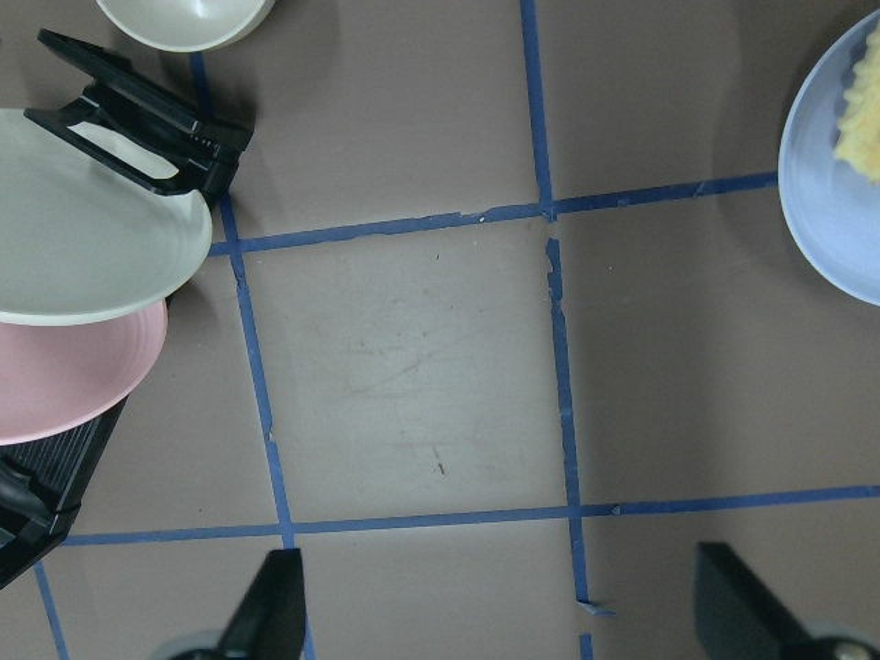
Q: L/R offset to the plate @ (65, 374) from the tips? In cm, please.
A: 27.2 cm left, more or less.
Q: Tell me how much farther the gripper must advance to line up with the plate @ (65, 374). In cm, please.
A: 27.2 cm in the pointing direction.
